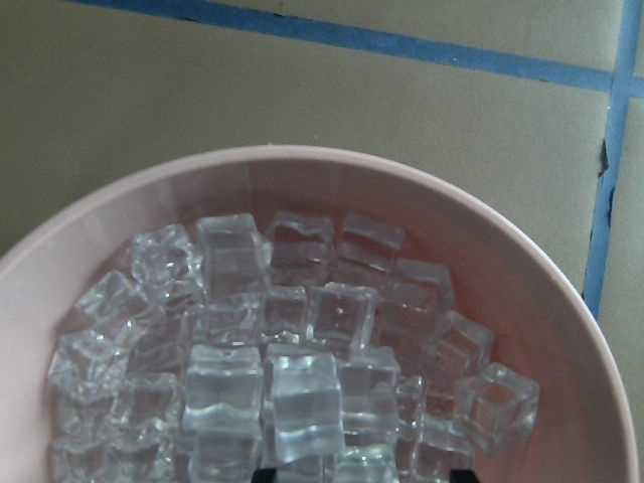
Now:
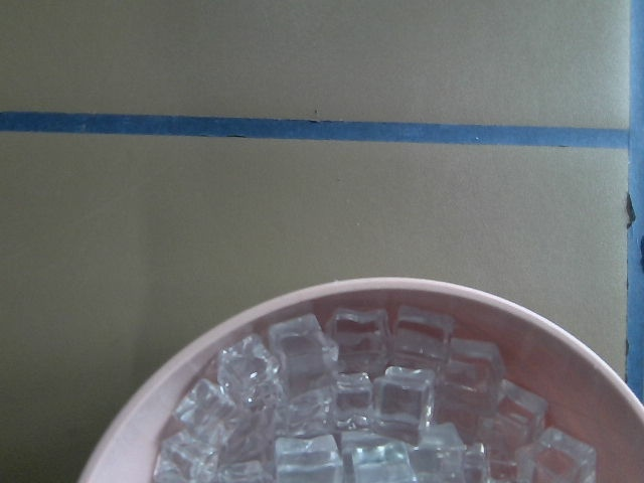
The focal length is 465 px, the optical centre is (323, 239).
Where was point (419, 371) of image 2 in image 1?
[360, 288]
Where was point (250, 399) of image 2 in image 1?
[166, 295]
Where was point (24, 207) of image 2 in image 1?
out of view
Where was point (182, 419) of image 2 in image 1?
[86, 311]
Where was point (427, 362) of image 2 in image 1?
[370, 279]
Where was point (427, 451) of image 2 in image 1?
[358, 369]
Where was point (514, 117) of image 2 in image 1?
[497, 41]
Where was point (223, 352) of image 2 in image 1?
[140, 238]
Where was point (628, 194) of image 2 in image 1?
[604, 141]
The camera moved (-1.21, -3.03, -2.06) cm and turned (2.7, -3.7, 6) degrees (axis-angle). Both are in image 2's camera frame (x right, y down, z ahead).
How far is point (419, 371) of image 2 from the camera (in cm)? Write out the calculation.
Match in image 1: (360, 288)
Lens distortion: small
With the camera's turn undone = (360, 288) rotated by (-2.7, 3.7, -6) degrees = (397, 305)
Parallax in y = 305 − 371 = -66 px
Pixels from centre = 305 − 239 = 66 px
Depth = (focal length × move down − pixels from centre × move ahead) ÷ parallax = (465 × (-3.03) − 66 × (-2.06)) ÷ (-66) = (-1408.95 − (-135.96)) ÷ (-66) = -1272.99 ÷ (-66) = 19.3 cm
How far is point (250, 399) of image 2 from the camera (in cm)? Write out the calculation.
Match in image 1: (166, 295)
Lens distortion: small
With the camera's turn undone = (166, 295) rotated by (-2.7, 3.7, -6) degrees = (205, 330)
Parallax in y = 330 − 399 = -69 px
Pixels from centre = 330 − 239 = 91 px
Depth = (focal length × move down − pixels from centre × move ahead) ÷ parallax = (465 × (-3.03) − 91 × (-2.06)) ÷ (-69) = (-1408.95 − (-187.46)) ÷ (-69) = -1221.49 ÷ (-69) = 17.7 cm
